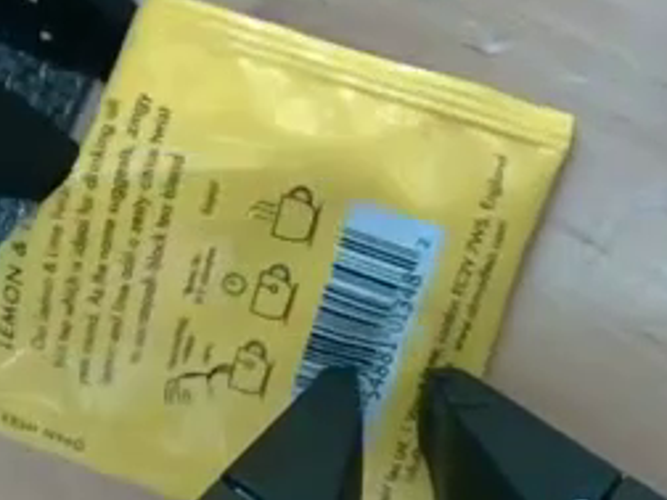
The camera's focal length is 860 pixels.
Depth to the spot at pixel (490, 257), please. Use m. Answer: About 0.106 meters
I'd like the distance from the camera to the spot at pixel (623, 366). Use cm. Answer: About 10.2 centimeters
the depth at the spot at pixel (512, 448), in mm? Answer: About 82 millimeters
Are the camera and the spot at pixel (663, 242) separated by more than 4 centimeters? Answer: Yes
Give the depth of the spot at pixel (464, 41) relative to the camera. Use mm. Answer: About 111 millimeters
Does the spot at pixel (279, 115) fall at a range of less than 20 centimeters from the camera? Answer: Yes
